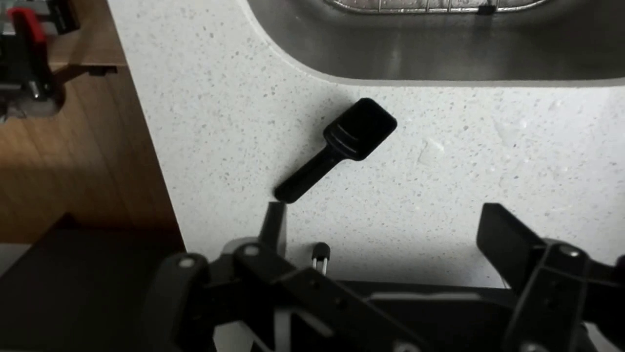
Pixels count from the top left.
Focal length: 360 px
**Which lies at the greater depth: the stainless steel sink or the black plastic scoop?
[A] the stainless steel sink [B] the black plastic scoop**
A

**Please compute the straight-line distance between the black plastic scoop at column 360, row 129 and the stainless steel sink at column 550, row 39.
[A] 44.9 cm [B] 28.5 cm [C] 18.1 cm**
B

